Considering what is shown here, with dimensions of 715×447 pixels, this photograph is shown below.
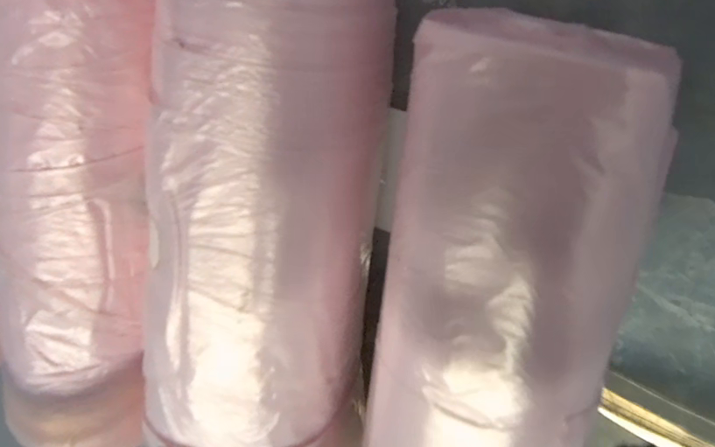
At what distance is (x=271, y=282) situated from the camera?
0.110m

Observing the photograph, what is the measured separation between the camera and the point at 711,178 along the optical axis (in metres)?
0.119

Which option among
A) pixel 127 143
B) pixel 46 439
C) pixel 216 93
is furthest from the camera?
pixel 46 439

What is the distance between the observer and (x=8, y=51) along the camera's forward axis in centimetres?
11.5

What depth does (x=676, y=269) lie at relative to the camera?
128 millimetres

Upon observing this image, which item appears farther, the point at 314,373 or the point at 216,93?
the point at 314,373

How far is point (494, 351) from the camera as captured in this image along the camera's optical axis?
9.6 cm

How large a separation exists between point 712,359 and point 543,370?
2.43 inches

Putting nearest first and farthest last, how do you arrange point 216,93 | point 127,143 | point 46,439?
point 216,93 < point 127,143 < point 46,439

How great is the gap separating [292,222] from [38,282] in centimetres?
6.2

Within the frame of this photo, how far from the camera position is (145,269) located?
121 millimetres

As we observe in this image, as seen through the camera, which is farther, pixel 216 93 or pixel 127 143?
pixel 127 143

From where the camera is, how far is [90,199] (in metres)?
0.121

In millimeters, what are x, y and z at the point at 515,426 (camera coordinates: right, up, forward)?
(27, -31, 100)

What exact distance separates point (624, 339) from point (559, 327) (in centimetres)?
5.6

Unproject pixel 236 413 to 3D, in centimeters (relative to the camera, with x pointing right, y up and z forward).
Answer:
(-2.3, -3.3, 12.0)

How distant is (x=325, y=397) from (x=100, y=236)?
0.182 ft

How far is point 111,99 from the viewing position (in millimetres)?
116

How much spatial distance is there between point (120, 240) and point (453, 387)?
0.075m

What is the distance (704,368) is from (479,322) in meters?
0.071

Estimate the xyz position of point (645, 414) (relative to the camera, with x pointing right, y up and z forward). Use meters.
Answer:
(0.069, -0.042, 0.142)

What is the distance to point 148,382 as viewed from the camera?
128 millimetres
